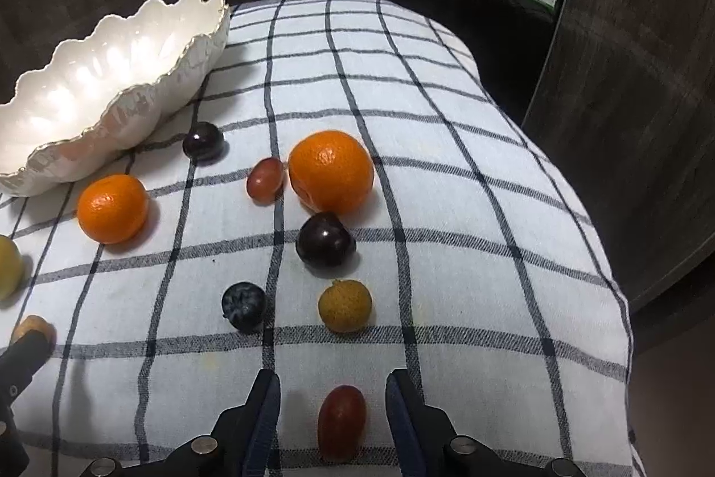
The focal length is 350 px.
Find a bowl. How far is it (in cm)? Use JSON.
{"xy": [104, 90], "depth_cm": 28.3}
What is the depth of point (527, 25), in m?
0.315
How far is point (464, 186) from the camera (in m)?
0.183
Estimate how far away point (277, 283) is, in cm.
16.7
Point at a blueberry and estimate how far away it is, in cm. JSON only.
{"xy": [243, 299], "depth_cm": 15.1}
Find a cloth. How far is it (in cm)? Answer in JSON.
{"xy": [484, 265], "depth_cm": 15.8}
